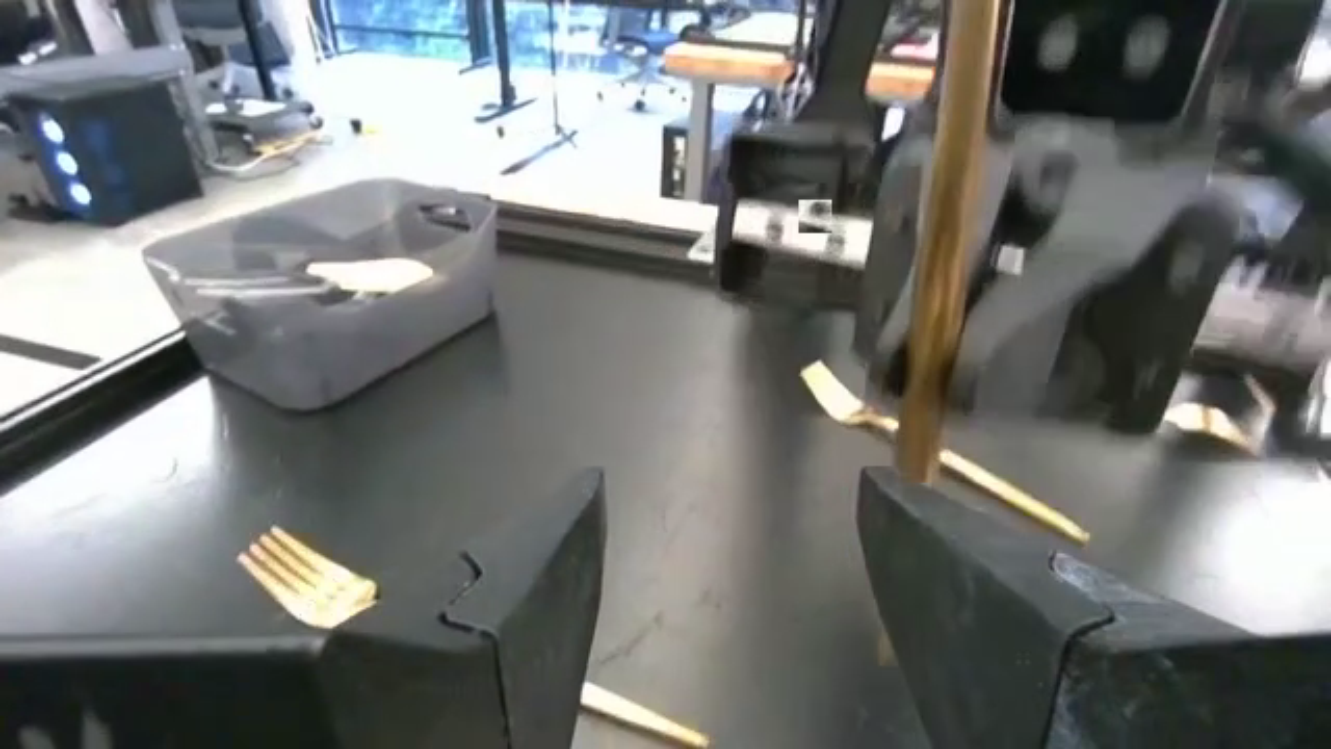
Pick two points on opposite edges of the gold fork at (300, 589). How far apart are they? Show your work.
True span ≈ 2.7 cm
Edges: (288, 611), (319, 557)
Apparent span = √((319 - 288)² + (611 - 557)²) = 62 px
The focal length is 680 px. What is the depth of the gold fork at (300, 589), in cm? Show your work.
Depth = focal length · true span / apparent span = 680 · 2.7 / 62 = 29.6 cm
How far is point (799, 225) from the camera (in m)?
0.197
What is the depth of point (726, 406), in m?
0.432
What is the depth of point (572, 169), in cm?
339.5
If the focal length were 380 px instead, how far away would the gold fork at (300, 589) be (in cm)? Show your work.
Depth = focal length · true span / apparent span = 380 · 2.7 / 62 = 16.5 cm
